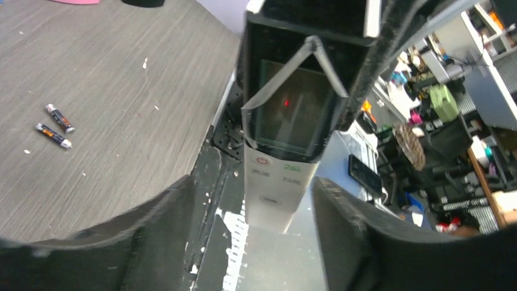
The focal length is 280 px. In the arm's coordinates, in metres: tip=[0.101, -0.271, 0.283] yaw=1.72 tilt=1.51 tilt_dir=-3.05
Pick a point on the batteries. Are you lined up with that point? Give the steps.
Batteries: at (53, 135)
Where the gripper would land if it went straight down: (110, 266)
Offset right in the image ≈ -0.109 m
Offset up in the image ≈ 0.132 m
Image right, in the arm's axes = (cos(yaw), sin(yaw)) = (cos(1.72), sin(1.72)) = (-0.149, 0.989)
Image up, in the arm's axes = (-sin(yaw), cos(yaw)) = (-0.989, -0.149)
Move = offset right · image right + offset up · image up = -0.109 · (-0.149, 0.989) + 0.132 · (-0.989, -0.149) = (-0.114, -0.127) m
Target = tip + move = (0.101, -0.271) + (-0.114, -0.127) = (-0.013, -0.398) m
Distance to move = √((-0.114)² + (-0.127)²) = 0.171 m
Lined up (within 0.02 m)? 0.171 ≥ 0.02, so no
